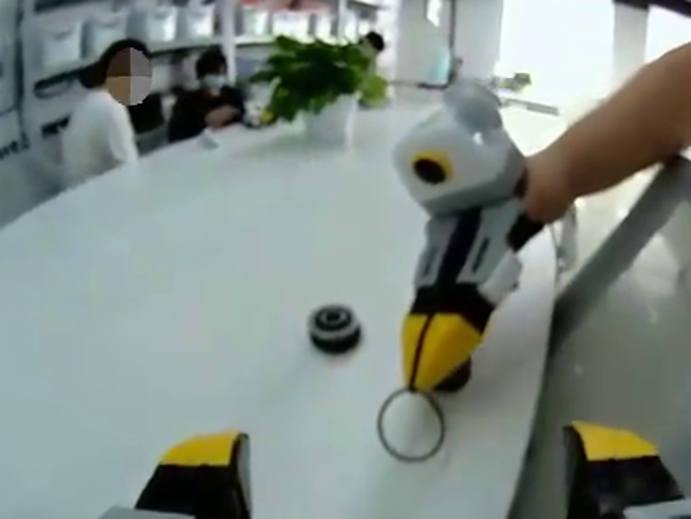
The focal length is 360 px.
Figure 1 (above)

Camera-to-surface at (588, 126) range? Roughly 24.2 cm.
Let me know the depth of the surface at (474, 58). Roughly 428.8 cm.
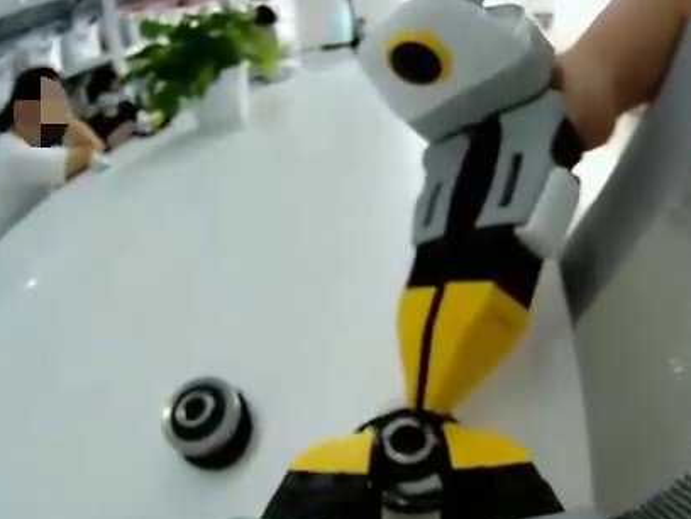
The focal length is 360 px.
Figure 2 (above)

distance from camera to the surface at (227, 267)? Roughly 27.2 cm.
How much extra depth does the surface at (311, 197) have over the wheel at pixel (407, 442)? Roughly 22.2 cm.
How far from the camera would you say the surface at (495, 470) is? Roughly 7.4 cm.
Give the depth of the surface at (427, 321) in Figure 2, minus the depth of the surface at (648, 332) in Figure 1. -8.4 cm.
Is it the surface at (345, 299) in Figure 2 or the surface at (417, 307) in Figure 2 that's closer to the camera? The surface at (417, 307) in Figure 2.
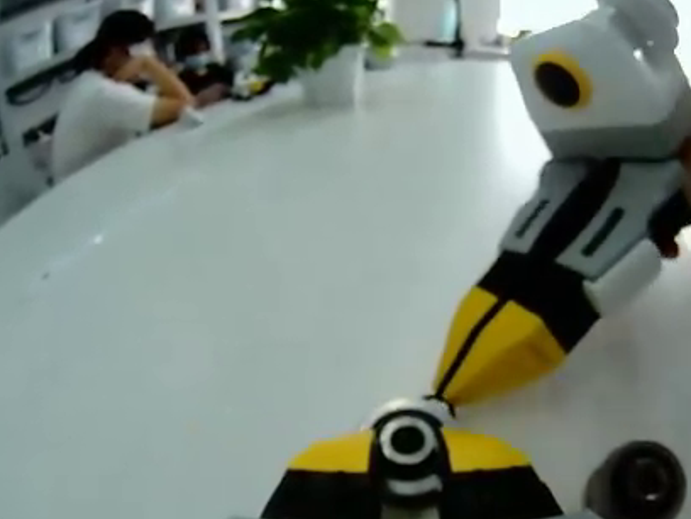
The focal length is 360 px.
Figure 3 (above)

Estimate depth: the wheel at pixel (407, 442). Roughly 11.8 cm.
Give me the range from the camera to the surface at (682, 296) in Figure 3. Roughly 16.3 cm.
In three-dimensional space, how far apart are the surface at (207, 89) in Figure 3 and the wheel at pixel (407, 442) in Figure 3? Roughly 187.3 cm.
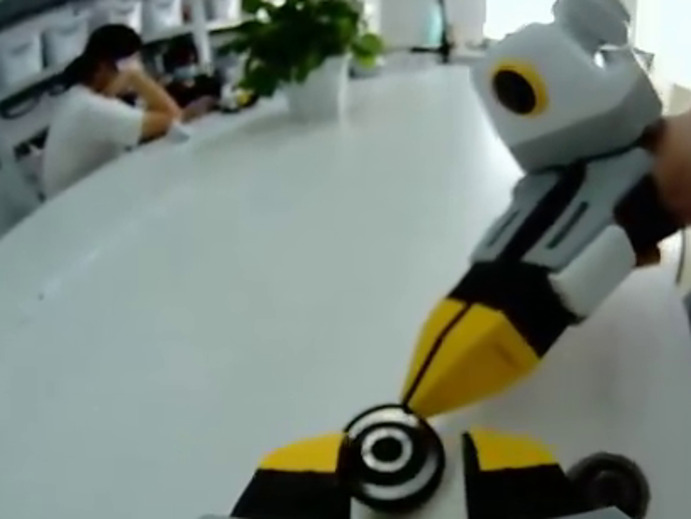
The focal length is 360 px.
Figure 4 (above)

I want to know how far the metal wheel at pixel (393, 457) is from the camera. Roughly 12.5 cm.
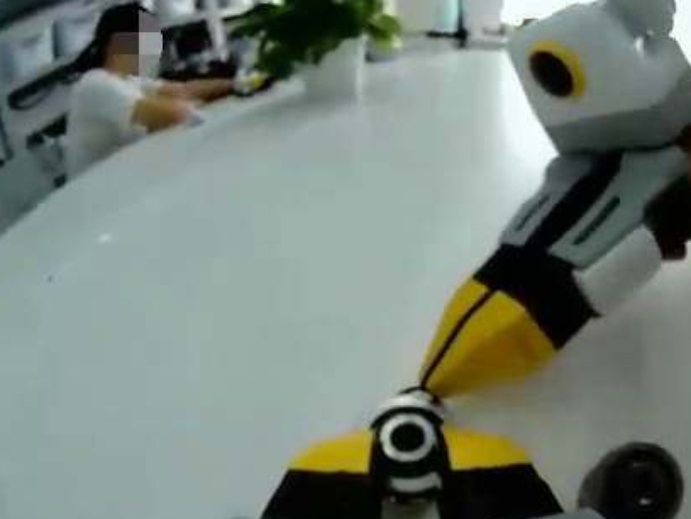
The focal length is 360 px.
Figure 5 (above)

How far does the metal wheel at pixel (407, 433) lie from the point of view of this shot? Roughly 12.2 cm.
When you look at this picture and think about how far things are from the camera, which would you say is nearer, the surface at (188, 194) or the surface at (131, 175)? The surface at (188, 194).
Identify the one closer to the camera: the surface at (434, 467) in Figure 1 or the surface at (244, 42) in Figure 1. The surface at (434, 467) in Figure 1.
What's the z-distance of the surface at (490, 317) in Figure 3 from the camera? Roughly 12.6 cm.
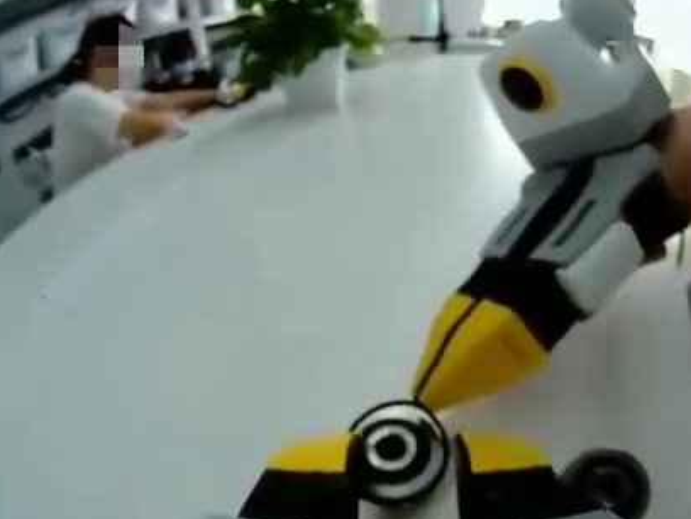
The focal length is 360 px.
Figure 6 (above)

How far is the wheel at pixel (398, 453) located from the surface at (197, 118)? Roughly 116.9 cm.
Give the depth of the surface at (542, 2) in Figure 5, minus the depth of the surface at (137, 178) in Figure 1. 242.9 cm.
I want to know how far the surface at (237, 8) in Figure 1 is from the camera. Roughly 213.0 cm.
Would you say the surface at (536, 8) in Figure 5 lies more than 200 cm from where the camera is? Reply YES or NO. YES.
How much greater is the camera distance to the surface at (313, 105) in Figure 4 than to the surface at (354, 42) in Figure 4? Roughly 9.8 cm.
